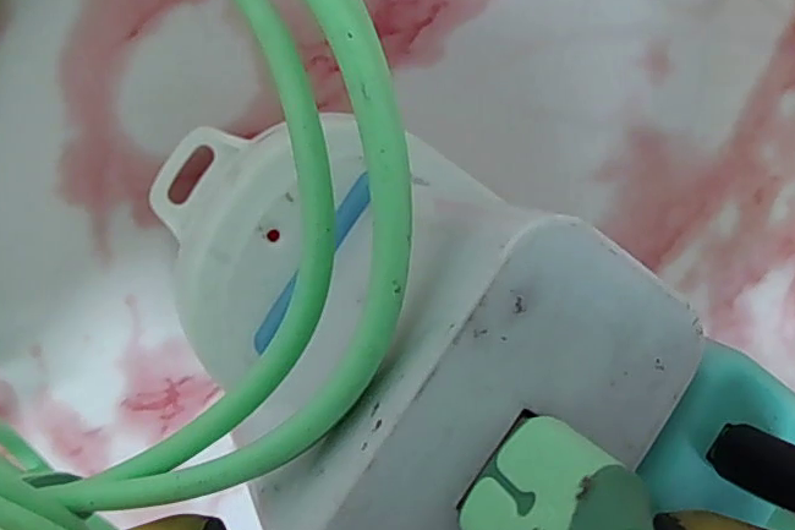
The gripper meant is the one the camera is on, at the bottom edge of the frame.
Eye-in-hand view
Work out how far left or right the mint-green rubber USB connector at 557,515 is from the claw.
0.015 meters right, approximately.
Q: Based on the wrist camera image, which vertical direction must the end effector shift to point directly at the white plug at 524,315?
Direction: up.
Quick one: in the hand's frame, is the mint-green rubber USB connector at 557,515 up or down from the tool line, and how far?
Shift 0.023 meters up to line up.
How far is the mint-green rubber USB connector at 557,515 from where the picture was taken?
Roughly 0.067 meters from the viewpoint.
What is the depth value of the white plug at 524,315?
Maybe 0.077 meters.
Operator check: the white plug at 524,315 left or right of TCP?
Pretty sure it's right.
